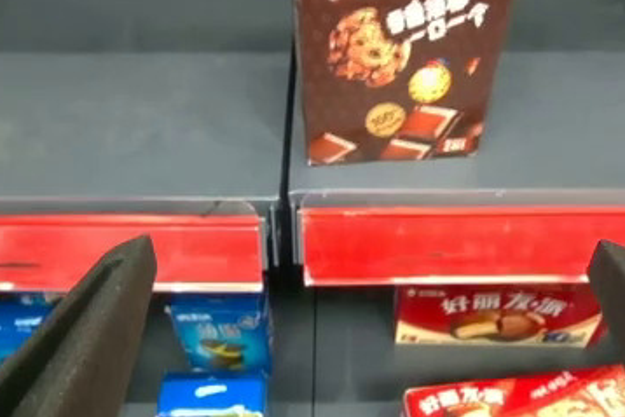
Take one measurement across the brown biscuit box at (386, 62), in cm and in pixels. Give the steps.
Physical size ≈ 9.7 cm
Endpoints: (299, 62), (496, 62)
Apparent size = 496 - 299 = 197 px
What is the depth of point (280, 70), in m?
0.372
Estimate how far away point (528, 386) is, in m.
0.572
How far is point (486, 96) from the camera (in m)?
0.293
